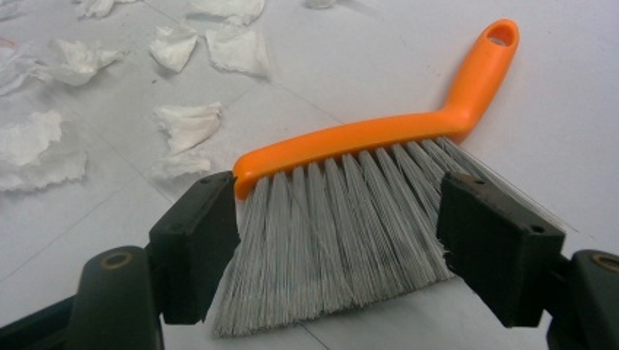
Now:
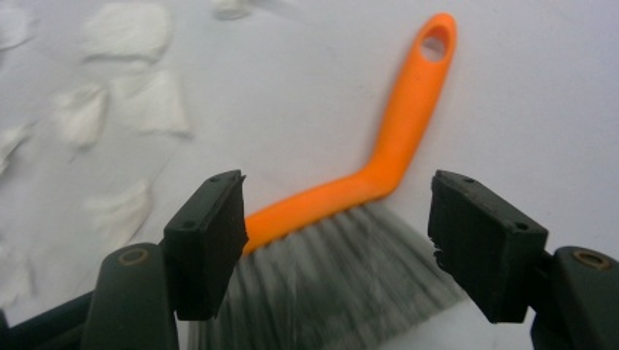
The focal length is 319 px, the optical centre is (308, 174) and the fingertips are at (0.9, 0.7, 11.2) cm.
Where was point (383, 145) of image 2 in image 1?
[457, 95]
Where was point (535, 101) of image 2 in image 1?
[596, 97]
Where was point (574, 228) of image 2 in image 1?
out of view
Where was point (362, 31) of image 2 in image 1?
[431, 29]
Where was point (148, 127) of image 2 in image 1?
[231, 67]
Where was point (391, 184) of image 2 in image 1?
[466, 128]
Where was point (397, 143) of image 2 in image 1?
[470, 98]
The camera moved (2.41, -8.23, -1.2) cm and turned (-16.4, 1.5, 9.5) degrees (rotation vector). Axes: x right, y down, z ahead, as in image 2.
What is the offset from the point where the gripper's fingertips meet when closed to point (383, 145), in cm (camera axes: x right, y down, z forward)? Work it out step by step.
In image 1: (457, 95)
Lens distortion: small
Corrected for the turn = (457, 95) rotated by (16.4, -1.5, -9.5) degrees = (441, -38)
Shift in y = -38 - 145 = -183 px
Pixels from centre = -38 - 174 = -212 px
Depth = (focal length × move down - pixels from centre × move ahead) / shift = (319 × (-8.23) - (-212) × (-1.2)) / (-183) = (-2625.37 - 254.4) / (-183) = -2879.77 / (-183) = 15.7 cm
Right of the camera = (x - centre x) × depth / focal length = (383 - 308) × 15.7 / 319 = 3.7 cm
Down from the camera = (y - centre y) × depth / focal length = (145 - 174) × 15.7 / 319 = -1.4 cm
From the fingertips = (right, down, depth) - fingertips = (3.7, -1.4, 15.7) - (0.9, 0.7, 11.2) = (2.8, -2.1, 4.5) cm
Would the fingertips close on that exact spot? no
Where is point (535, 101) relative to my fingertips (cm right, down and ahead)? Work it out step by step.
In image 1: (596, 97)
Lens distortion: small
Corrected for the turn = (596, 97) rotated by (16.4, -1.5, -9.5) degrees = (595, -61)
Shift in y = -61 - 101 = -162 px
Pixels from centre = -61 - 174 = -235 px
Depth = (focal length × move down - pixels from centre × move ahead) / shift = (319 × (-8.23) - (-235) × (-1.2)) / (-162) = (-2625.37 - 282) / (-162) = -2907.37 / (-162) = 17.9 cm
Right of the camera = (x - centre x) × depth / focal length = (535 - 308) × 17.9 / 319 = 12.7 cm
Down from the camera = (y - centre y) × depth / focal length = (101 - 174) × 17.9 / 319 = -4.1 cm
From the fingertips = (right, down, depth) - fingertips = (12.7, -4.1, 17.9) - (0.9, 0.7, 11.2) = (11.8, -4.8, 6.7) cm
Would the fingertips close on that exact spot? no
